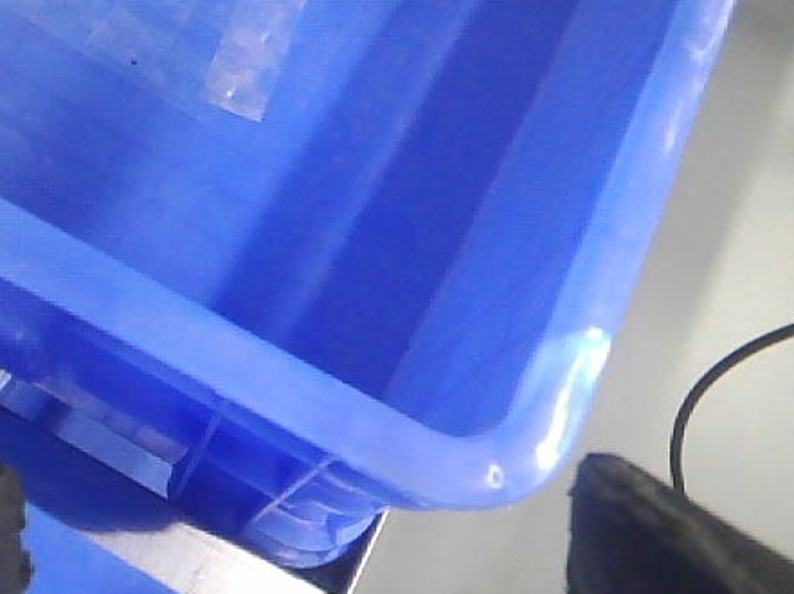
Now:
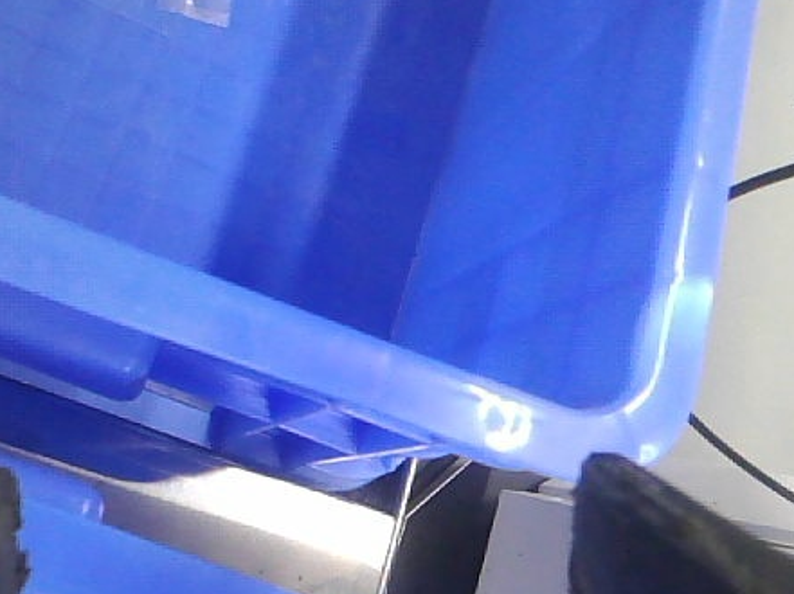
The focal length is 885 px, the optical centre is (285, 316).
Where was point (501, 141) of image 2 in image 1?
[493, 236]
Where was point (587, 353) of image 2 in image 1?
[490, 397]
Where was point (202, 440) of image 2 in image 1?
[163, 489]
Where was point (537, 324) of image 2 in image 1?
[467, 383]
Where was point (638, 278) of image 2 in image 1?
[541, 322]
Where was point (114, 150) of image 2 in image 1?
[132, 212]
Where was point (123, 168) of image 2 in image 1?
[137, 229]
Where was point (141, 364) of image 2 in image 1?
[37, 335]
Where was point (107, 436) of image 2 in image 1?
[65, 469]
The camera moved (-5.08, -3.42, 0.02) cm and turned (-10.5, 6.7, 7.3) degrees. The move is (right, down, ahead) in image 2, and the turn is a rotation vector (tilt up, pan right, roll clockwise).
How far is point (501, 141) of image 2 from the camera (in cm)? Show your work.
In image 1: (493, 236)
Lens distortion: small
Corrected for the turn = (493, 236) rotated by (10.5, -6.7, -7.3) degrees = (369, 51)
Disparity in x = 369 - 501 = -132 px
Pixels from centre = 369 - 285 = 84 px
Depth = (focal length · move right - pixels from centre · move ahead) / disparity = (885 · (-5.08) - 84 · 0.02) / (-132) = (-4495.8 - 1.68) / (-132) = -4497.48 / (-132) = 34.1 cm
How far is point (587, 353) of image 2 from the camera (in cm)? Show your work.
In image 1: (490, 397)
Lens distortion: small
Corrected for the turn = (490, 397) rotated by (10.5, -6.7, -7.3) degrees = (382, 215)
Disparity in x = 382 - 587 = -205 px
Pixels from centre = 382 - 285 = 97 px
Depth = (focal length · move right - pixels from centre · move ahead) / disparity = (885 · (-5.08) - 97 · 0.02) / (-205) = (-4495.8 - 1.94) / (-205) = -4497.74 / (-205) = 21.9 cm
